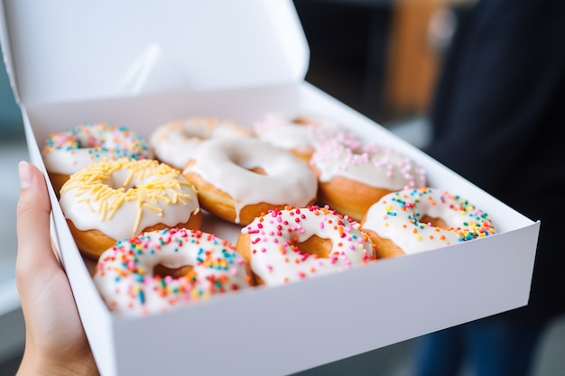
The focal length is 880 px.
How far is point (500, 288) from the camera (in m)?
0.54
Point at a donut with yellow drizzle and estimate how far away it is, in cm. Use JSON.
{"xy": [125, 203], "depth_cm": 56.8}
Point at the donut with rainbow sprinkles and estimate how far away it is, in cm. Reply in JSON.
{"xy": [422, 221], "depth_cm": 61.0}
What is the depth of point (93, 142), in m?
0.68
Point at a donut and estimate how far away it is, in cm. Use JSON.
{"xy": [167, 271], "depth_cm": 53.9}
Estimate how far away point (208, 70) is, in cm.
77.1
